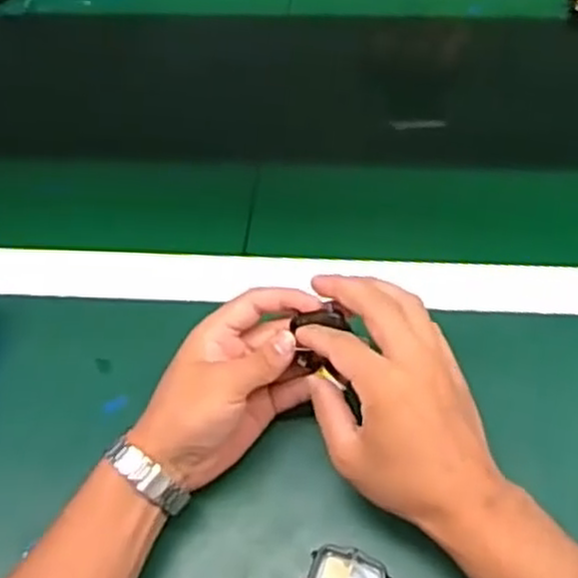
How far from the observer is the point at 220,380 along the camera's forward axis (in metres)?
0.443

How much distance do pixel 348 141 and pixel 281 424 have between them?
939mm

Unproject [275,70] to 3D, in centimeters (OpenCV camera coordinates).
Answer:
(-2.4, -38.0, 130.1)

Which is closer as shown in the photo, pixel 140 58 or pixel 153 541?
pixel 153 541

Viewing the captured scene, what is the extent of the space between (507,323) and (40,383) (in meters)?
0.326

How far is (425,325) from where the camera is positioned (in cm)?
42.6

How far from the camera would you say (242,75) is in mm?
1322

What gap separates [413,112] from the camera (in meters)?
1.303

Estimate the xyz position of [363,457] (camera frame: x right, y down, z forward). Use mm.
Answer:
(40, 90, 407)

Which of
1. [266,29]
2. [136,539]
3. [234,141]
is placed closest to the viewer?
[136,539]

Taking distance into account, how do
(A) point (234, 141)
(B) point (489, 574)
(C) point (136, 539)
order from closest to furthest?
(B) point (489, 574) < (C) point (136, 539) < (A) point (234, 141)

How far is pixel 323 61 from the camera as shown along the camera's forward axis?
127.9 cm

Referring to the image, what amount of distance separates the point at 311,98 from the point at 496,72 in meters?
0.323

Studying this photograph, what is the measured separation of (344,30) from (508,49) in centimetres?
27.0

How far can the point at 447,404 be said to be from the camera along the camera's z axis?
40.6 centimetres

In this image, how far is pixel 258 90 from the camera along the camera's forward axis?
1.337 meters

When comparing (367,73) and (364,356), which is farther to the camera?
(367,73)

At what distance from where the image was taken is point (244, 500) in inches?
18.67

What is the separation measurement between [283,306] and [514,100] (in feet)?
2.973

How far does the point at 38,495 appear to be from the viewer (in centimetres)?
49.9

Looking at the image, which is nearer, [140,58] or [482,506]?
[482,506]

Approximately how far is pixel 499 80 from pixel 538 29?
0.110m

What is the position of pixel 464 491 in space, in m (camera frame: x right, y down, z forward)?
(0.090, 0.104, 0.387)
